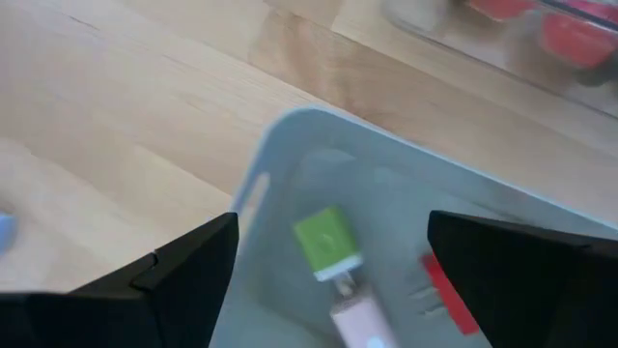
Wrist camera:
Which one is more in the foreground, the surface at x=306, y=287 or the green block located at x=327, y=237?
green block located at x=327, y=237
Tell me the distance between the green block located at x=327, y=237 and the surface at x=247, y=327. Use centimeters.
10.2
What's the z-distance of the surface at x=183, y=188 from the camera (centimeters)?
23.9
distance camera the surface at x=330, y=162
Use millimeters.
224
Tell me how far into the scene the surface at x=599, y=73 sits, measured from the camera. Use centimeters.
18.4
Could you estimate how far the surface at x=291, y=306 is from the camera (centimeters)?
22.5
